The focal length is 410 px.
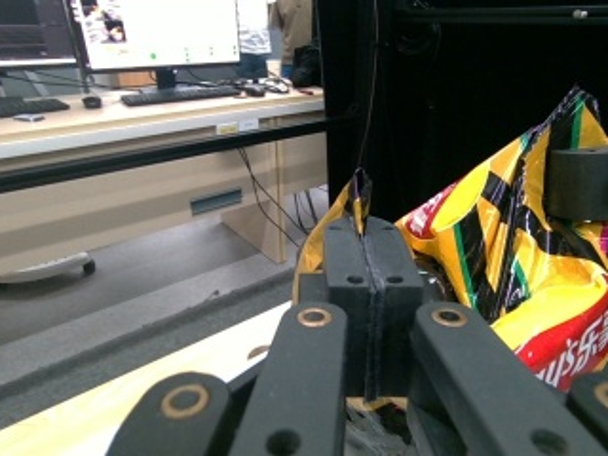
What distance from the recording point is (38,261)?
4.324ft

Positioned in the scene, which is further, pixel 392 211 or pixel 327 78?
pixel 392 211

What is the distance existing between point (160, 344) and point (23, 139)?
30.27 inches

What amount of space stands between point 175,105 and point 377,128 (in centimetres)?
72.3

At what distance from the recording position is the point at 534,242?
142 millimetres

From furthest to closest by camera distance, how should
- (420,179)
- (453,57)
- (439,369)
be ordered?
1. (420,179)
2. (453,57)
3. (439,369)

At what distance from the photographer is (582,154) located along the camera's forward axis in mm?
135

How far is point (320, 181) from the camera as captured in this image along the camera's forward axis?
187.2 cm

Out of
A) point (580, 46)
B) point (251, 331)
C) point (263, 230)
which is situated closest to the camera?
point (251, 331)

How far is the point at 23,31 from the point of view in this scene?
4.557 feet

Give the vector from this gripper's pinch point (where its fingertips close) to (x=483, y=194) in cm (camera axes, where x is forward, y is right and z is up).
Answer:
(3.3, 5.2, 1.9)

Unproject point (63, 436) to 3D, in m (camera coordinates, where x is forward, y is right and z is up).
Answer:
(0.457, -0.264, -0.228)

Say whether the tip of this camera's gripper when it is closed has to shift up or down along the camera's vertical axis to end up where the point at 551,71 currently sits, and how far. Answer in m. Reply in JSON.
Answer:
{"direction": "up", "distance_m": 0.432}

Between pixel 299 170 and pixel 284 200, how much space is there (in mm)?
146

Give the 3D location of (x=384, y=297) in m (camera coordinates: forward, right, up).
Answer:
(0.082, 0.016, -0.014)

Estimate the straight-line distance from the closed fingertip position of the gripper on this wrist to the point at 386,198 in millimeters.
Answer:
1531

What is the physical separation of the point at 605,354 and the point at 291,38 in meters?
3.446

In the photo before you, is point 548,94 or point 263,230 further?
point 263,230

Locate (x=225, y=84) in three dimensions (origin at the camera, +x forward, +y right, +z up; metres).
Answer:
(1.789, -0.340, 0.620)

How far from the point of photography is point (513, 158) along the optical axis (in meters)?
0.143

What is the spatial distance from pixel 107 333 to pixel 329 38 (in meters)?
1.275

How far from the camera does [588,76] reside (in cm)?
102.5

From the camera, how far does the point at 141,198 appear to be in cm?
144.0

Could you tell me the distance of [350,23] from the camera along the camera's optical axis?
4.314ft

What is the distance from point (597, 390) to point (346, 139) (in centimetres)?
146.0

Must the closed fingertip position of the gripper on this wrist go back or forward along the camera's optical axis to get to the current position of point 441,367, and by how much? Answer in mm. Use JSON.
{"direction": "back", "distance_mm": 52}

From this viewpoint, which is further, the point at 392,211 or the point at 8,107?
the point at 392,211
